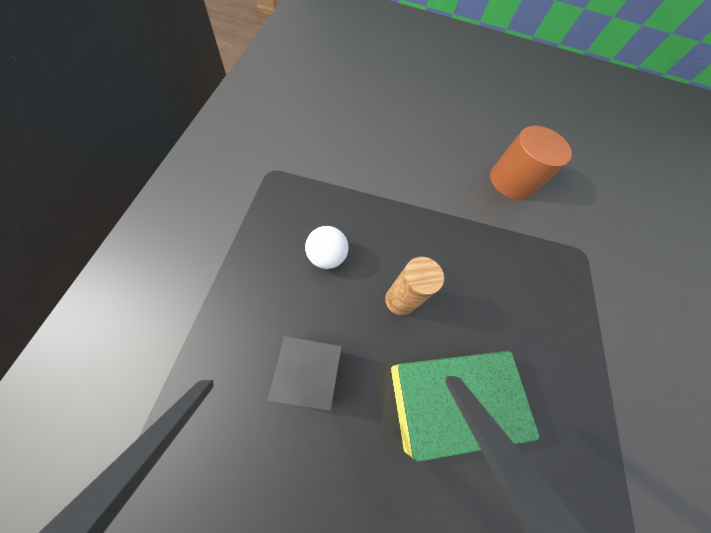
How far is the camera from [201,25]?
594 millimetres

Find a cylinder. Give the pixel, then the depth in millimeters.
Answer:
[414,285], 196 millimeters

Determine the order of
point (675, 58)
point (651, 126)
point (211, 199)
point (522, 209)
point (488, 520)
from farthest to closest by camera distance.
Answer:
point (675, 58) > point (651, 126) > point (522, 209) > point (211, 199) > point (488, 520)

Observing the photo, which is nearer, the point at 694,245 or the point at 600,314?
the point at 600,314

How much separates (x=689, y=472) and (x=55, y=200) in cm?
80.7

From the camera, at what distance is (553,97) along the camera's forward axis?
17.10 inches

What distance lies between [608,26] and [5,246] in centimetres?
99.0

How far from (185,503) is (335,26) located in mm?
618

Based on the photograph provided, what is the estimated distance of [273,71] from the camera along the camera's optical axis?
0.38 m

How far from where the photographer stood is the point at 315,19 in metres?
0.44

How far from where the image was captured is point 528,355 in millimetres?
254

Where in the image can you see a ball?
(327, 247)

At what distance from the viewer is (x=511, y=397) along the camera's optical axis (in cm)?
20.9

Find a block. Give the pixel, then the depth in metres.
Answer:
(305,373), 0.191 metres

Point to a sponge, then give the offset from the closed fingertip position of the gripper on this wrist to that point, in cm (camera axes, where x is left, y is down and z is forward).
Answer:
(438,413), offset (-7.4, 5.4, 7.1)

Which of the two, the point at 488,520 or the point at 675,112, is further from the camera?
the point at 675,112

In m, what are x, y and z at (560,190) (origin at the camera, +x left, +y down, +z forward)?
(-0.267, -0.100, 0.350)

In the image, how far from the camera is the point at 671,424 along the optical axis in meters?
0.24

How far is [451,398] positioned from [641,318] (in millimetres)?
250

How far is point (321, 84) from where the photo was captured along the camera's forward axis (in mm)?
377

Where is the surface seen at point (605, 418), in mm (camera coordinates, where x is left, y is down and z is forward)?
(-223, 135, 239)
